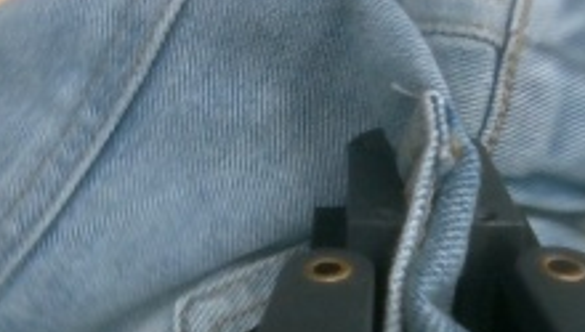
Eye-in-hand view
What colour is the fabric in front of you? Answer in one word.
Blue
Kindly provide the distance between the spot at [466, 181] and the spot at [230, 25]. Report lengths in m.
0.061 m
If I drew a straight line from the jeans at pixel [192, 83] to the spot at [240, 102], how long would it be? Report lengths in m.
0.011 m
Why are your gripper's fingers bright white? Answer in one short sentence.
Your gripper's fingers aren't white; they are black.
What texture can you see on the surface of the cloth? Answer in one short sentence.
The cloth has a fine ribbed weave with raised, stitched seams.
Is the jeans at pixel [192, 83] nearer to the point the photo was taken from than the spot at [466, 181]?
No
